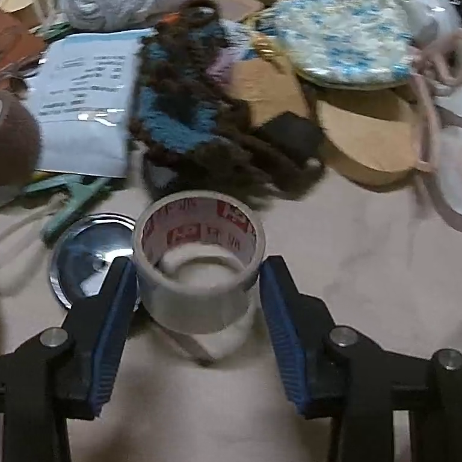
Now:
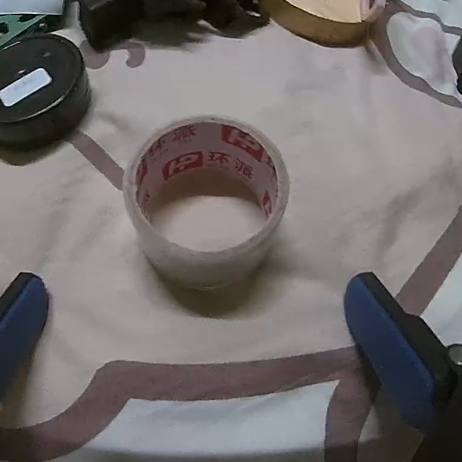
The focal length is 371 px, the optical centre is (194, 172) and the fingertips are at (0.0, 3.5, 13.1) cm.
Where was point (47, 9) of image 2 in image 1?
[110, 171]
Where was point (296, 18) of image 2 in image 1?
[351, 167]
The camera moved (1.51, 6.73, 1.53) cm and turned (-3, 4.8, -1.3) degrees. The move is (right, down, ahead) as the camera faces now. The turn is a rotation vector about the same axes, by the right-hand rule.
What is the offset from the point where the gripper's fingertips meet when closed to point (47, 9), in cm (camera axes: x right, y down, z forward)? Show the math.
Same point in image 1: (110, 171)
Lens distortion: too large to triangulate
Depth ≈ 15.4 cm
Right of the camera ≈ -7.0 cm
Down from the camera ≈ -7.7 cm
From the fingertips = (right, down, depth) - fingertips = (-7.0, -7.7, 15.4) - (0.0, 3.5, 13.1) = (-7.0, -11.2, 2.3) cm
Between the fingers? no
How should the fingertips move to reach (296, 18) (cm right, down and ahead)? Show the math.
Same point in image 1: (351, 167)
Lens distortion: too large to triangulate
Depth ≈ 16.7 cm
Right of the camera ≈ 5.0 cm
Down from the camera ≈ -7.6 cm
From the fingertips = (right, down, depth) - fingertips = (5.0, -7.6, 16.7) - (0.0, 3.5, 13.1) = (5.0, -11.1, 3.6) cm
Between the fingers? no
